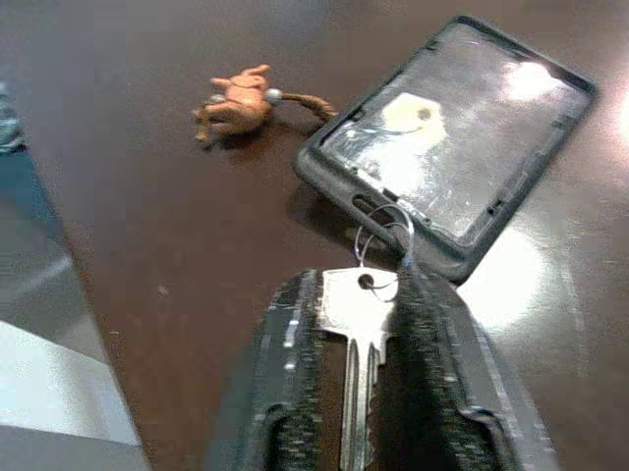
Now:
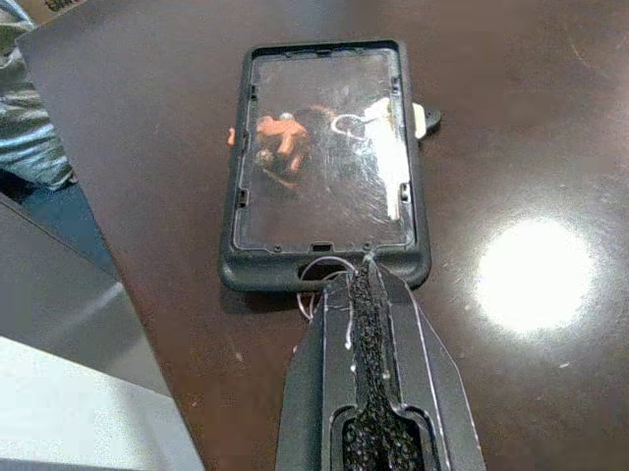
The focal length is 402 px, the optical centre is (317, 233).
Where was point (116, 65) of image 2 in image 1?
[67, 18]
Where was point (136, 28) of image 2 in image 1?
out of view
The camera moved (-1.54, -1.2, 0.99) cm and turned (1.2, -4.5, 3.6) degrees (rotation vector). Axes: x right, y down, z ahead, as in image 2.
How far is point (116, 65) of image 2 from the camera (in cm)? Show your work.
In image 1: (67, 18)
Lens distortion: small
With the camera's turn undone = (67, 18) rotated by (-1.2, 4.5, -3.6) degrees = (99, 52)
Disparity in x = 99 - 116 = -17 px
Pixels from centre = 99 - 317 = -218 px
Depth = (focal length × move right - pixels from centre × move ahead) / disparity = (402 × (-1.54) - (-218) × 0.99) / (-17) = (-619.08 - (-215.82)) / (-17) = -403.26 / (-17) = 23.7 cm
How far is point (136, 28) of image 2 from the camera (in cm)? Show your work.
In image 1: out of view, so can't triangulate
Depth ≈ 26.5 cm
